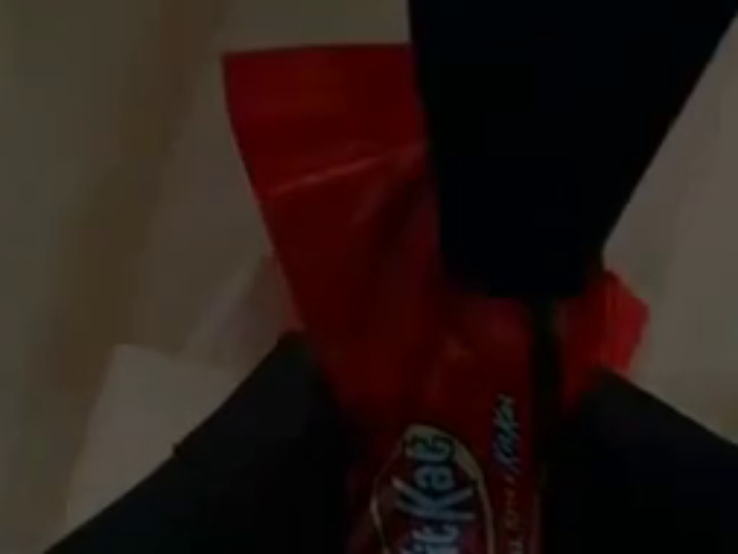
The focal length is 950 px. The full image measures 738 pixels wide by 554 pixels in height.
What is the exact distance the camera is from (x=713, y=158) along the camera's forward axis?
25.9 centimetres

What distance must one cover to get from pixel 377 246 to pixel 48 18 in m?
0.125

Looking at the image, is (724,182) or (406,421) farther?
(724,182)

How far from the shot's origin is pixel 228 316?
20.5 centimetres

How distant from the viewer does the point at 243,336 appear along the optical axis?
0.206 metres

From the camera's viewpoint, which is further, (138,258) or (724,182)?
(724,182)

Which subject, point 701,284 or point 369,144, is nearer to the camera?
point 369,144

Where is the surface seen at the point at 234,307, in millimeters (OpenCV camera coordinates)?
(-29, 6, 205)

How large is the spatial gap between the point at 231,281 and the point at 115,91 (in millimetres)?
47

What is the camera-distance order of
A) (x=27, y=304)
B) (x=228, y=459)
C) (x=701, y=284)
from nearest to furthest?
1. (x=228, y=459)
2. (x=27, y=304)
3. (x=701, y=284)

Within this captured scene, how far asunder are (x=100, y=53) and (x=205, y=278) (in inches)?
2.02

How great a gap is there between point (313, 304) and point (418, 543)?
2.4 centimetres

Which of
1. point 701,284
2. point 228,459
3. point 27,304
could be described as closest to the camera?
point 228,459

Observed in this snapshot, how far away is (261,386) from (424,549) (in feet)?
0.072

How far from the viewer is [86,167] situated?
18.9cm

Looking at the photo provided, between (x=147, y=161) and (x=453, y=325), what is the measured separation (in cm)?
12.5

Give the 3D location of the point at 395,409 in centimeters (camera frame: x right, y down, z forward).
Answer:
(0.2, 1.2, 8.7)

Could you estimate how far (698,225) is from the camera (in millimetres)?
258

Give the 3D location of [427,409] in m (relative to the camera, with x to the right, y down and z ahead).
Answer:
(0.005, 0.012, 0.086)

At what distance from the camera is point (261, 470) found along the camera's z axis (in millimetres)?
74

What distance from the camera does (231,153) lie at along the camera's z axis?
0.662 ft

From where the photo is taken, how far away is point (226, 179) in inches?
7.95

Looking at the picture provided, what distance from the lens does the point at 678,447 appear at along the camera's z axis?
3.09 inches
